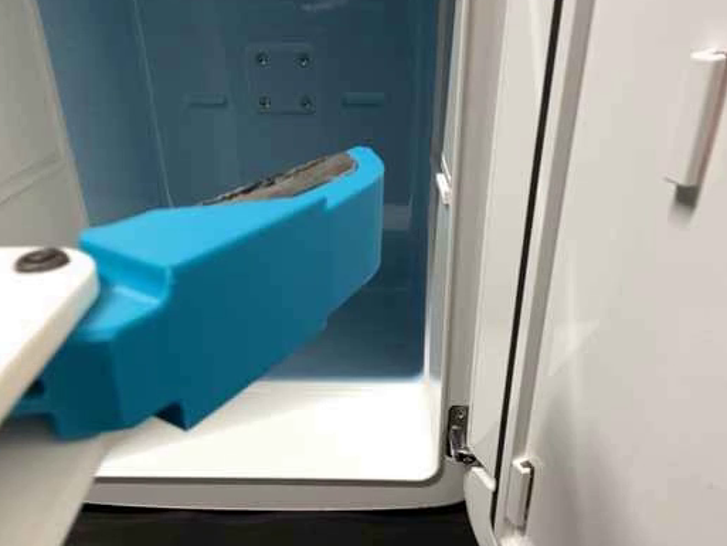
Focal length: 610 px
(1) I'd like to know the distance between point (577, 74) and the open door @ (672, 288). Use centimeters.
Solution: Somewhere around 7.4 cm.
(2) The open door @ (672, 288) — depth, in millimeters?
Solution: 185 mm, roughly.
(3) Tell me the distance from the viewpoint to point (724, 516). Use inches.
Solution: 7.2 in or so.
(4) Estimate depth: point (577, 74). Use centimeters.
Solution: About 20.1 cm.
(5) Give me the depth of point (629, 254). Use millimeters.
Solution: Close to 197 mm.
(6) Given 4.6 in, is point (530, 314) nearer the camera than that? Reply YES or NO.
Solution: NO
